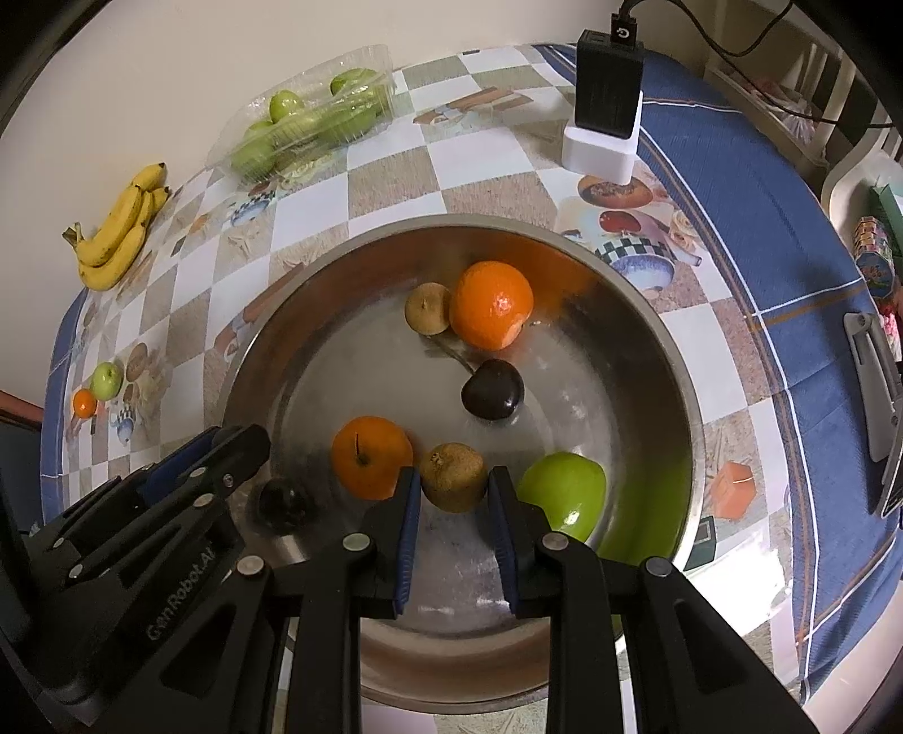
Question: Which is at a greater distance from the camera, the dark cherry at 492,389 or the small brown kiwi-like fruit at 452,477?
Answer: the dark cherry

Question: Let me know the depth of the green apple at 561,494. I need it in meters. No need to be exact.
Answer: 0.12 m

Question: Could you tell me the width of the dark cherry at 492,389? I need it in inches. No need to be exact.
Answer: 1 in

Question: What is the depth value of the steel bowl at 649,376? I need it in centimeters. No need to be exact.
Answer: 13 cm

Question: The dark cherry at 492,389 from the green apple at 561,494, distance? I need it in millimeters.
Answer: 53 mm

